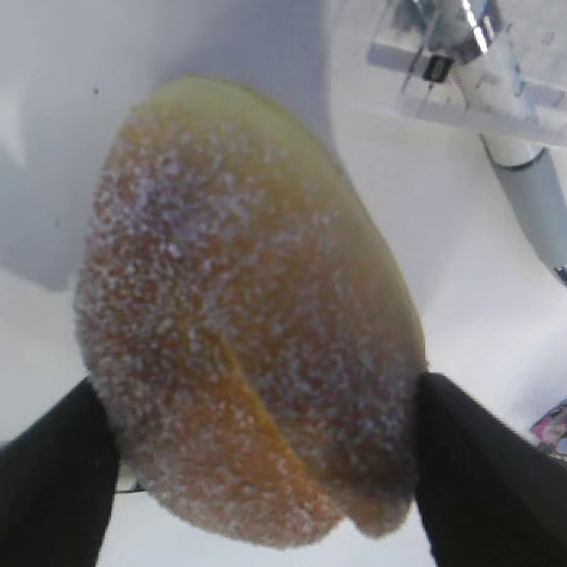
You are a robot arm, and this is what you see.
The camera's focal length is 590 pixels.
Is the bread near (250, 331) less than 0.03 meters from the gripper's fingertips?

no

